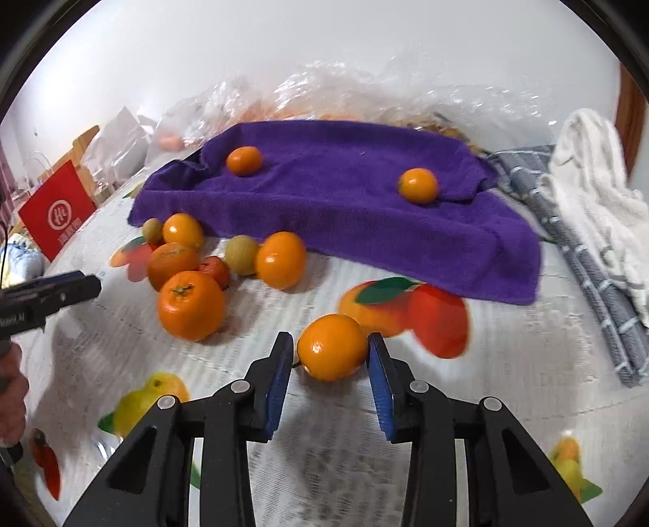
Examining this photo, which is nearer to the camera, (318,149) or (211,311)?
(211,311)

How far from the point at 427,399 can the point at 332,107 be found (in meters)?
0.397

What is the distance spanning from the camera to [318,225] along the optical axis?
6.46 inches

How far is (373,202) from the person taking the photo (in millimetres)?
210

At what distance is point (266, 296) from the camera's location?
0.511ft

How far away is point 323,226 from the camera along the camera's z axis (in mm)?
163

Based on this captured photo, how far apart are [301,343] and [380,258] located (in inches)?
3.28

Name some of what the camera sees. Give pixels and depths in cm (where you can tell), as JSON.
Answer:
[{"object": "purple towel", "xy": [345, 202]}, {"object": "fruit-print cloth", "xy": [506, 384], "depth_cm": 10.7}, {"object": "small orange", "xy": [332, 347], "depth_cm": 10.0}]

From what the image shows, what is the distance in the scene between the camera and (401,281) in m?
0.159

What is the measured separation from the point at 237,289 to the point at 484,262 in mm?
162

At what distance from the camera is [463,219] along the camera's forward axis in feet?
0.610

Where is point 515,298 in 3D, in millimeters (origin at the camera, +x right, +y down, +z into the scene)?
(130, 16, 139)

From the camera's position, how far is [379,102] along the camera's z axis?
301mm

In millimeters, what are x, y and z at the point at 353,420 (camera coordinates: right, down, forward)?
(11, 70, 106)

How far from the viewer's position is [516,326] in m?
0.130

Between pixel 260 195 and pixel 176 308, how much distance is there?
97mm

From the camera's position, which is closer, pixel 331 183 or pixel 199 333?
pixel 199 333

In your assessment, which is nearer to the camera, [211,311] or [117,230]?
[211,311]
